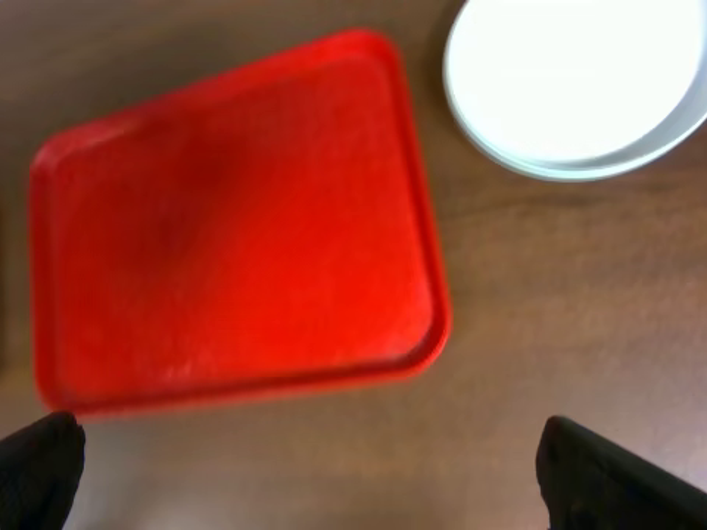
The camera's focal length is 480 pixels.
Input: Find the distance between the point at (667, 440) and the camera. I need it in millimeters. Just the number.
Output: 340
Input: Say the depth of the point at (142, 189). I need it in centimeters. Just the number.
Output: 47.7
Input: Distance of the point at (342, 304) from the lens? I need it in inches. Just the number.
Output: 16.0
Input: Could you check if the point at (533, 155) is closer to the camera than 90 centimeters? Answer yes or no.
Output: Yes.
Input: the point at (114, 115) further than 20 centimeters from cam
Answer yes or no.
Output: Yes.
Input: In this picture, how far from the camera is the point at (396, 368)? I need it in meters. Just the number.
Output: 0.388
